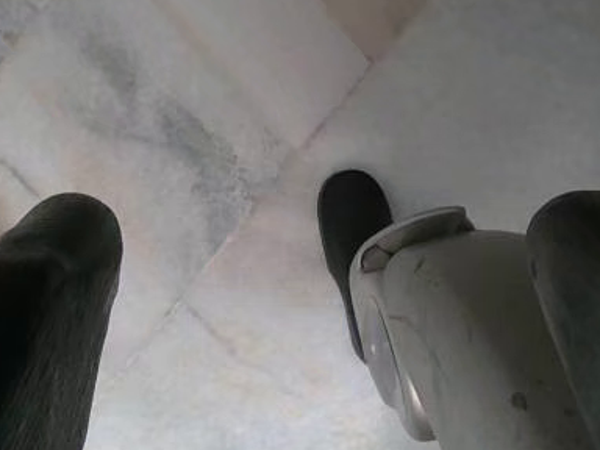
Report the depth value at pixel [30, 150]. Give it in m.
Roughly 0.601 meters from the viewpoint.

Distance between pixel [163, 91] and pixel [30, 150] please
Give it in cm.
approx 14.1 centimeters

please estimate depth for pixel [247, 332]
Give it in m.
It's about 0.623 meters away.

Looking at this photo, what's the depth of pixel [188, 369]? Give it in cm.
I'd say 62.8 centimeters.

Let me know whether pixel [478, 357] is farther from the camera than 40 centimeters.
No

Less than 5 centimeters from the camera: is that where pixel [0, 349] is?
No

